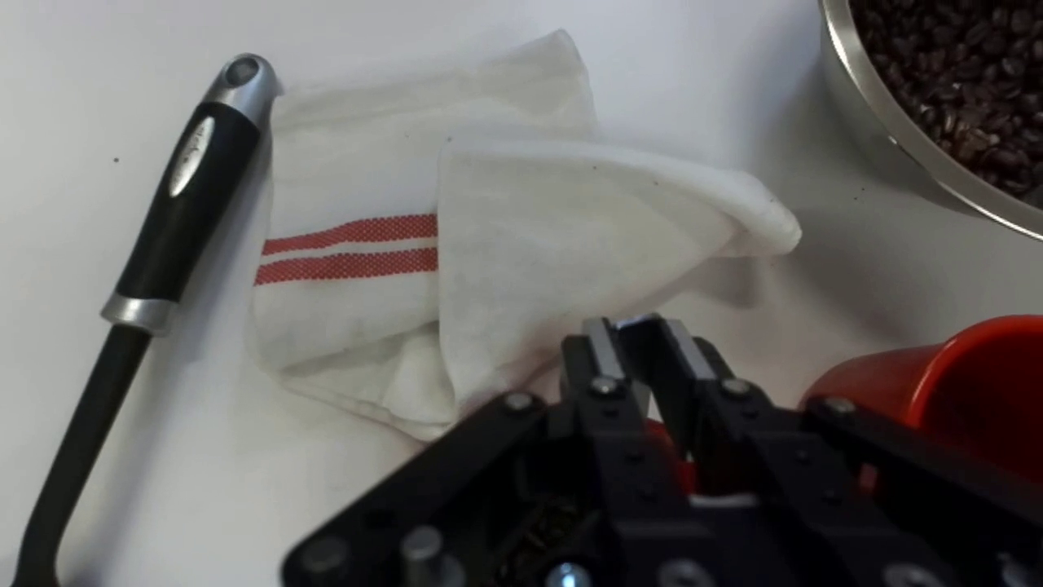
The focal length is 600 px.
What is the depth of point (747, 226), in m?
0.228
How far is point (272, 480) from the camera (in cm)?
24.7
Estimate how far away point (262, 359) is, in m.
0.227
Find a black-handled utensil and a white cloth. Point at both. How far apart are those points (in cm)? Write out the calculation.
Black-handled utensil: pixel (226, 127), depth ≈ 24.6 cm
White cloth: pixel (418, 304), depth ≈ 22.6 cm
Offset across the image ≈ 11.0 cm
Depth offset = 24.6 - 22.6 = 2.0 cm
Straight-line distance = √(offset across the image² + depth offset²) = √(11.0² + 2.0²) = 11.2 cm
